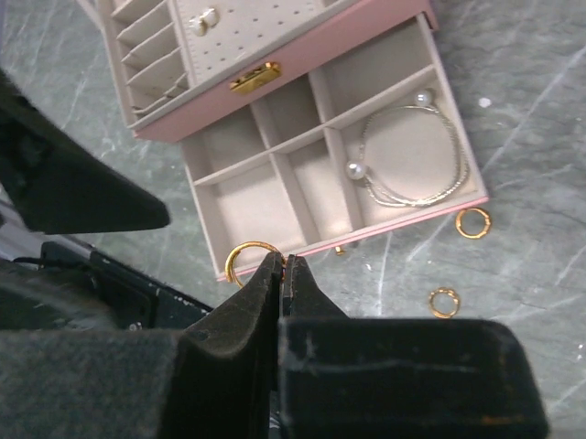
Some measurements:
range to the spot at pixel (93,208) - 0.19 m
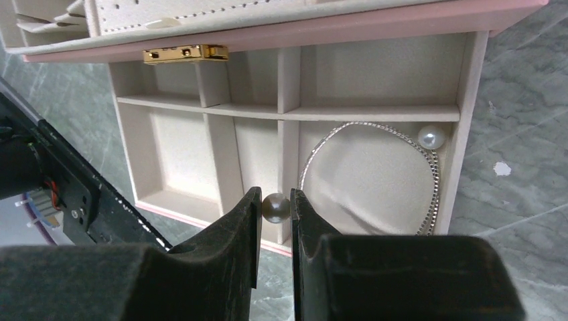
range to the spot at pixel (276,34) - 0.09 m
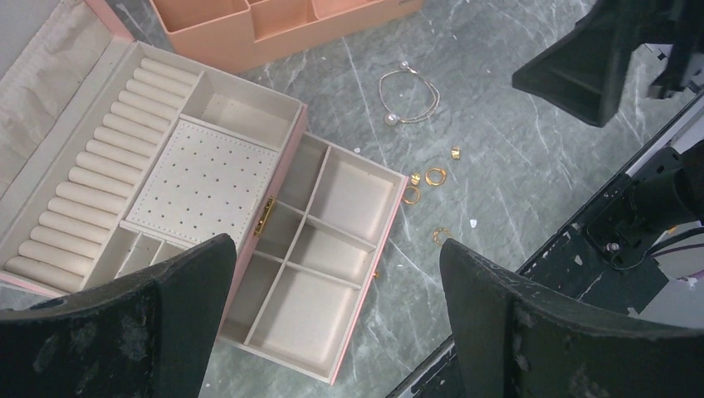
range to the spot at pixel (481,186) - 0.43 m
